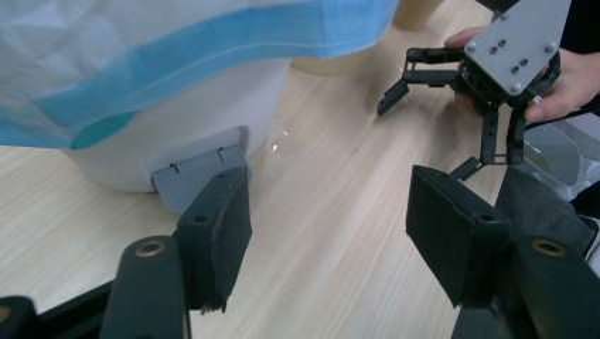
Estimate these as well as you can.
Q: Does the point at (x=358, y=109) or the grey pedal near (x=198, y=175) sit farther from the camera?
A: The point at (x=358, y=109)
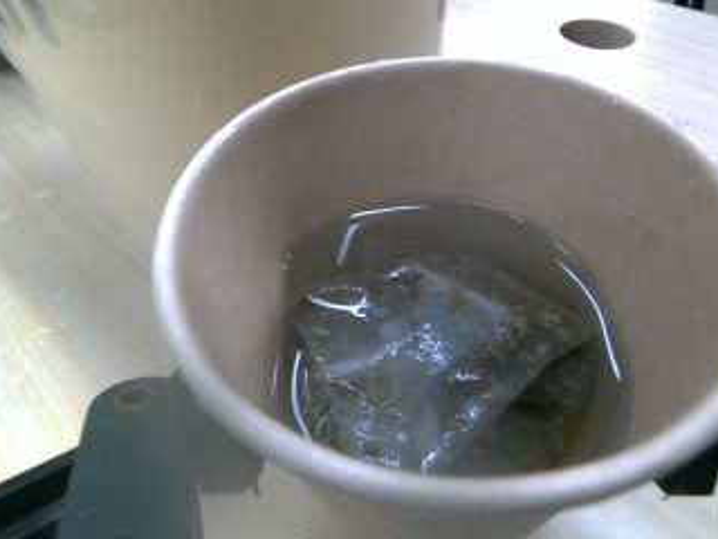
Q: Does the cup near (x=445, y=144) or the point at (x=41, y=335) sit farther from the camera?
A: The point at (x=41, y=335)
